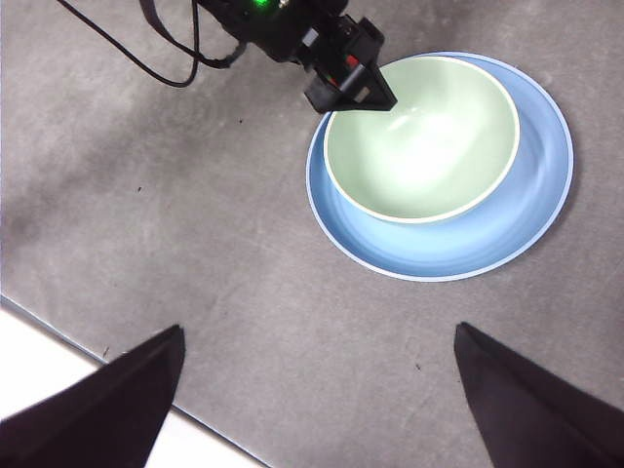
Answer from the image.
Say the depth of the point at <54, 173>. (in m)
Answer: 0.480 m
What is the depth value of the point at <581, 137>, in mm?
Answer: 343 mm
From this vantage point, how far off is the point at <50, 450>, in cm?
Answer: 7.0 cm
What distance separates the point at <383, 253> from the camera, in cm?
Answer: 34.6 cm
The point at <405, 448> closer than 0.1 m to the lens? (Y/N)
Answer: N
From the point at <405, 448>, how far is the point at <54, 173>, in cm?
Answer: 44.4 cm
